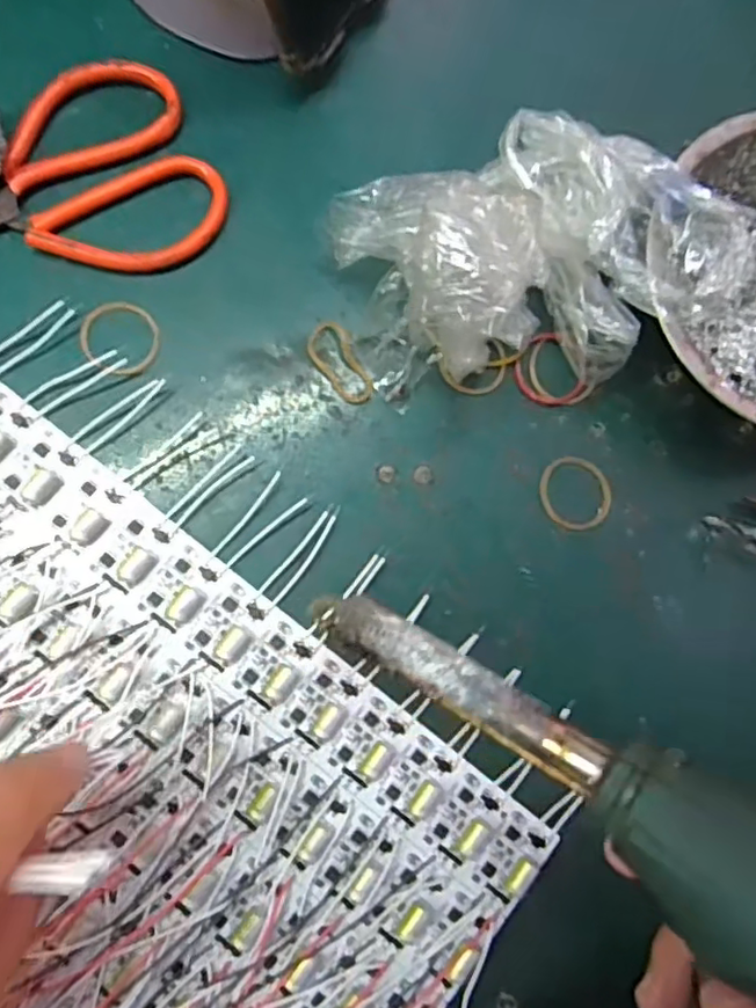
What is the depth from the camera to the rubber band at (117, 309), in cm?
26.6
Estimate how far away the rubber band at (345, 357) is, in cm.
27.3
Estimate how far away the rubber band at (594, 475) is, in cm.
27.8
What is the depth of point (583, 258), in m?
0.22
